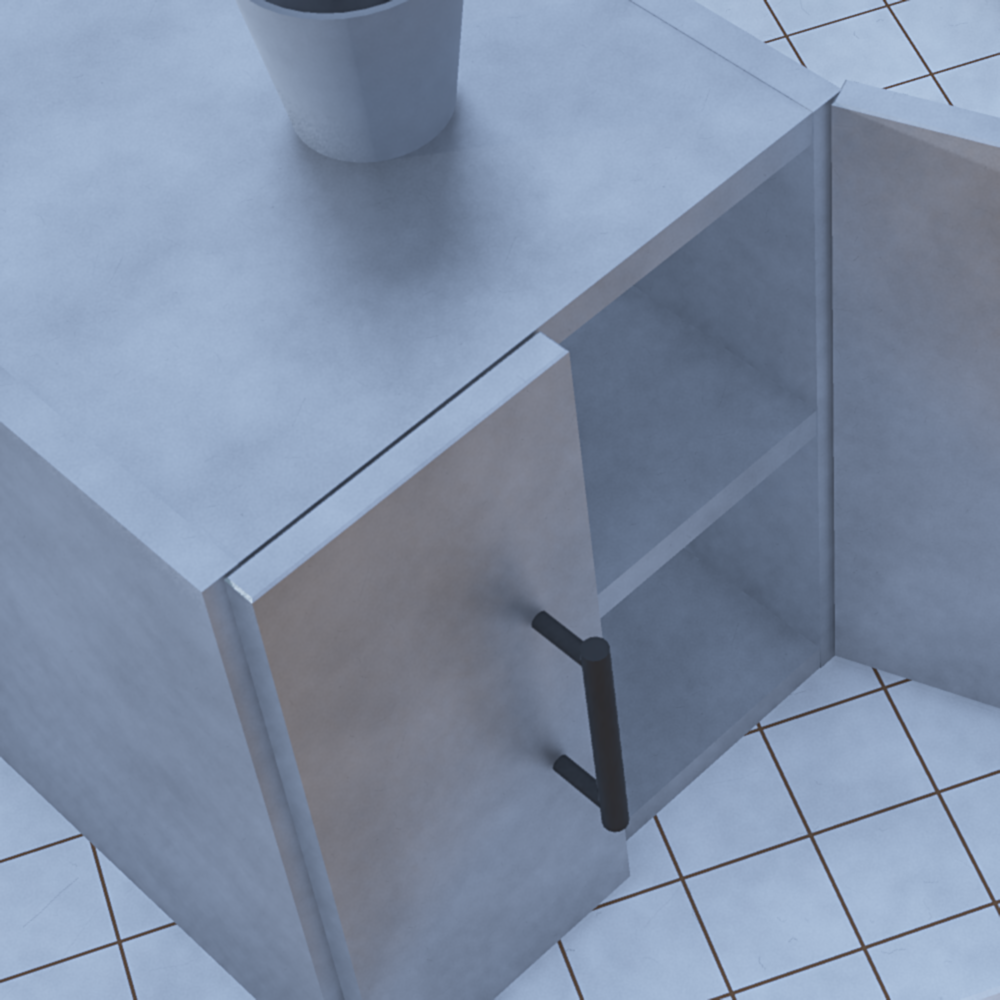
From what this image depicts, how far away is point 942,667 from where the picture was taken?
4.087 ft

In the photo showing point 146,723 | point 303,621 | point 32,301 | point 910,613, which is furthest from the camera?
point 910,613

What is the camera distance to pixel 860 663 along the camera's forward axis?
4.173ft

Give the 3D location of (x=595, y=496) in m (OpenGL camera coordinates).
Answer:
(0.038, 0.001, -1.120)

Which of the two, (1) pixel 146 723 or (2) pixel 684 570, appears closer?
(1) pixel 146 723

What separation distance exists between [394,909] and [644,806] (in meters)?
0.18

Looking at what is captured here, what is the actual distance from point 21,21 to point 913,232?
1.142 feet

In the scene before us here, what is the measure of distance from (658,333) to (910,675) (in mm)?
210

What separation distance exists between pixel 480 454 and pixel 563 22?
0.643 feet

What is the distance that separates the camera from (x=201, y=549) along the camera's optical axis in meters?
0.91

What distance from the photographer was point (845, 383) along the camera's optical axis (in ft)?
3.69

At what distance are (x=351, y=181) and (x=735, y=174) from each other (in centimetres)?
13.7

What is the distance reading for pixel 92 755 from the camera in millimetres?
1151

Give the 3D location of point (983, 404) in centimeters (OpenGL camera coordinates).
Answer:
(18.8, 3.7, -109.9)

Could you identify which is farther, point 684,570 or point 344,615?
point 684,570

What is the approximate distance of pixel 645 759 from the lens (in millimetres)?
1237

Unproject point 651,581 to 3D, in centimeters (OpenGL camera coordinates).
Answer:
(7.0, -3.7, -129.7)

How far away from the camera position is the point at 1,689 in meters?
1.20

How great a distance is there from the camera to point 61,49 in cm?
106.8

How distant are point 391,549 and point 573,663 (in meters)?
0.16

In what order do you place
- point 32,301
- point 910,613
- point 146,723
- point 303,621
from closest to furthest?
point 303,621 < point 32,301 < point 146,723 < point 910,613

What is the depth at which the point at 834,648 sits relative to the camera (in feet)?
4.18
